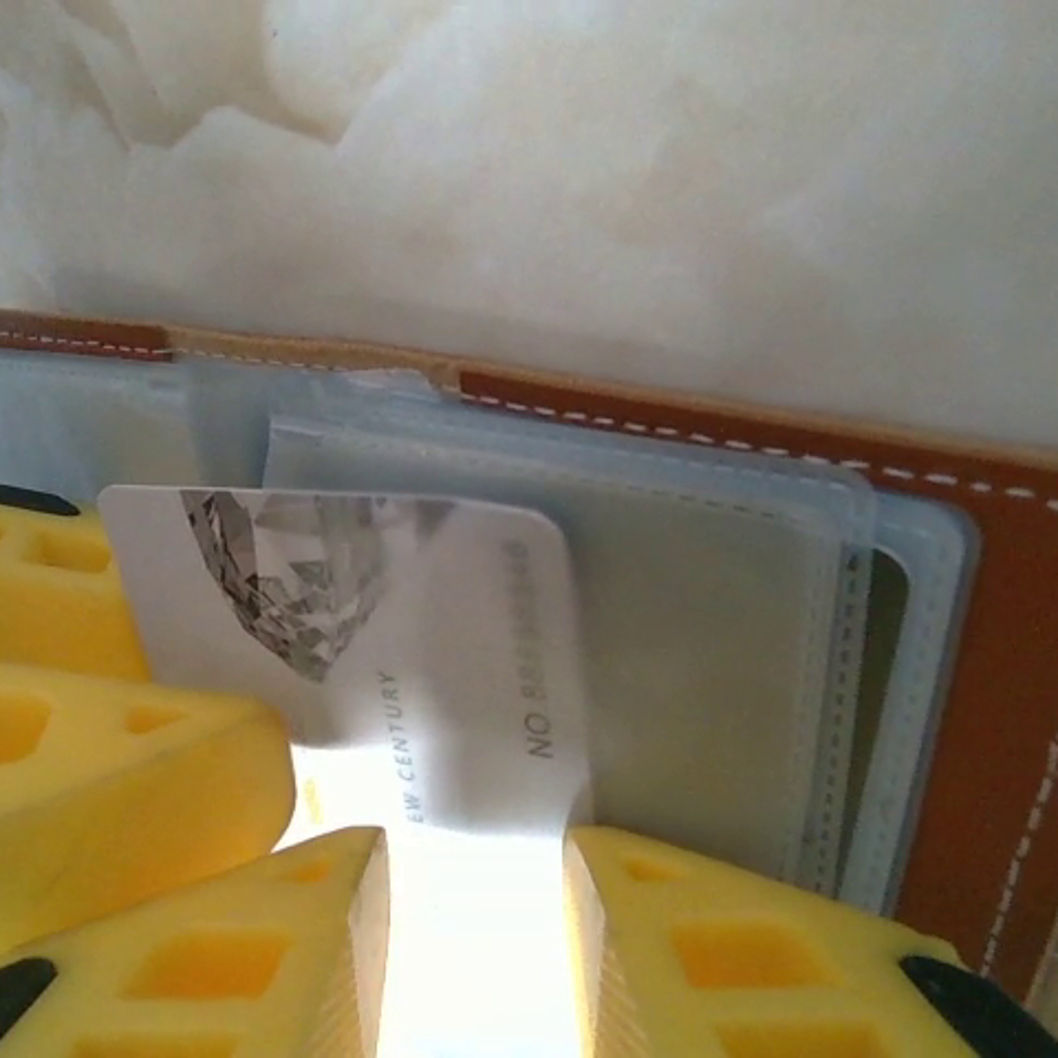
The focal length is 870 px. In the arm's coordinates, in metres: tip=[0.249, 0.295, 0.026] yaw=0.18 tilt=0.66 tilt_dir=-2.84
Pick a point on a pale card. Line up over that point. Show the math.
Pale card: at (366, 620)
Where the gripper would land: (493, 851)
Offset right in the image ≈ -0.014 m
Offset up in the image ≈ 0.026 m
Image right, in the arm's axes = (cos(yaw), sin(yaw)) = (cos(0.18), sin(0.18)) = (0.984, 0.179)
Image up, in the arm's axes = (-sin(yaw), cos(yaw)) = (-0.179, 0.984)
Move = offset right × image right + offset up × image up = -0.014 × (0.984, 0.179) + 0.026 × (-0.179, 0.984) = (-0.018, 0.023) m
Goal = tip + move = (0.249, 0.295) + (-0.018, 0.023) = (0.231, 0.318) m
Distance to move = √((-0.018)² + 0.023²) = 0.029 m
Lined up before the move (within 0.02 m)? 0.029 ≥ 0.02, so no
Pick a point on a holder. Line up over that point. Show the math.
Holder: at (1003, 574)
Where the gripper would land: (493, 851)
Offset right in the image ≈ 0.036 m
Offset up in the image ≈ 0.044 m
Image right, in the arm's axes = (cos(yaw), sin(yaw)) = (cos(0.18), sin(0.18)) = (0.984, 0.179)
Image up, in the arm's axes = (-sin(yaw), cos(yaw)) = (-0.179, 0.984)
Move = offset right × image right + offset up × image up = 0.036 × (0.984, 0.179) + 0.044 × (-0.179, 0.984) = (0.028, 0.050) m
Goal = tip + move = (0.249, 0.295) + (0.028, 0.050) = (0.277, 0.345) m
Distance to move = √(0.028² + 0.050²) = 0.057 m
Lined up before the move (within 0.02 m)? 0.057 ≥ 0.02, so no
